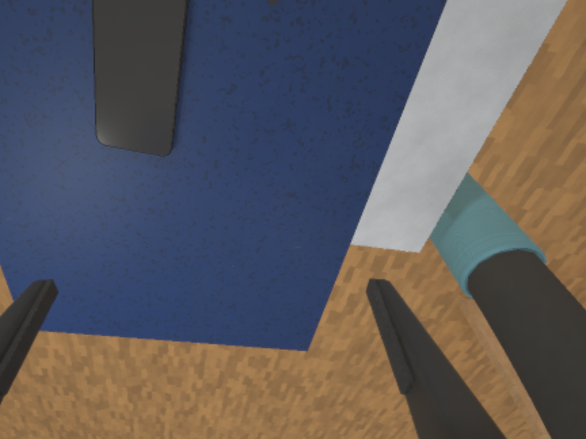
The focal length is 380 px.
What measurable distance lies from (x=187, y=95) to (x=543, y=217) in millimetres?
1712

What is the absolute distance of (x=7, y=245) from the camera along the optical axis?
0.385 meters

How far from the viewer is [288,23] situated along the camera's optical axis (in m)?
0.298

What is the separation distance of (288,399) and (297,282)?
2.153 m

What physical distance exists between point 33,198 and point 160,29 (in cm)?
21.8

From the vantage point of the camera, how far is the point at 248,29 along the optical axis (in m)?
0.296

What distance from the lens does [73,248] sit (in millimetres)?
398

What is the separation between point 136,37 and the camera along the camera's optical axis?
0.919ft

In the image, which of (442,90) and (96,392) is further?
(96,392)

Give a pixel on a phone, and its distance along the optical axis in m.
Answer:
[137,54], 0.287 m

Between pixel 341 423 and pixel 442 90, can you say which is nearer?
pixel 442 90

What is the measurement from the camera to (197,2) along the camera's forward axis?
0.281 metres

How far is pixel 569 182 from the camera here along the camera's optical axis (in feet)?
5.139

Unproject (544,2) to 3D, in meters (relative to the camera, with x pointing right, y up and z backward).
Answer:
(0.182, 0.160, -0.317)

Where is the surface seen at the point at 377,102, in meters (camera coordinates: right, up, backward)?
(0.069, 0.100, -0.345)

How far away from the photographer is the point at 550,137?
144.2 cm

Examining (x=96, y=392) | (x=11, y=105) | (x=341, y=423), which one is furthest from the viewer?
(x=341, y=423)

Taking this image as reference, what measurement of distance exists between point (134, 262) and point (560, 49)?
1.393 metres
